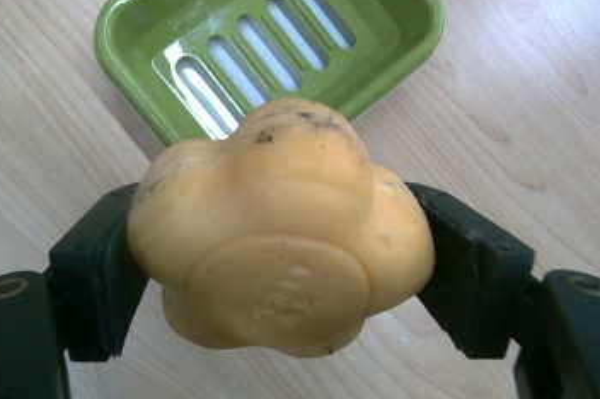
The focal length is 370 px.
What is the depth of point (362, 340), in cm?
17.8
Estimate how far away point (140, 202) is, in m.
0.069
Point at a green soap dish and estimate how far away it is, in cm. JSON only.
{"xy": [205, 53], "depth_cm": 16.8}
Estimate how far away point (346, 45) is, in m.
0.180
